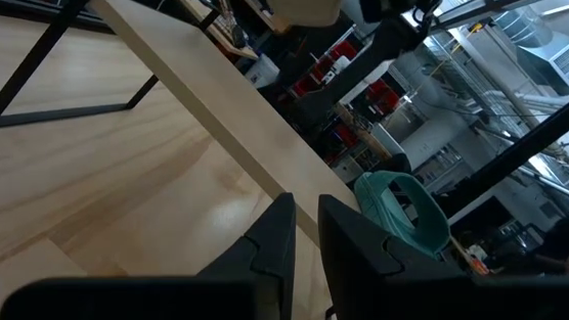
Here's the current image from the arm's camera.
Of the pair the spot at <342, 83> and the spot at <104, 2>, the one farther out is the spot at <342, 83>.
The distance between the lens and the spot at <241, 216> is 49.9 cm.
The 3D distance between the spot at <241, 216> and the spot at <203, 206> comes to 7.7 cm.
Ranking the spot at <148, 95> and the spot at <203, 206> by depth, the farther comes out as the spot at <148, 95>.
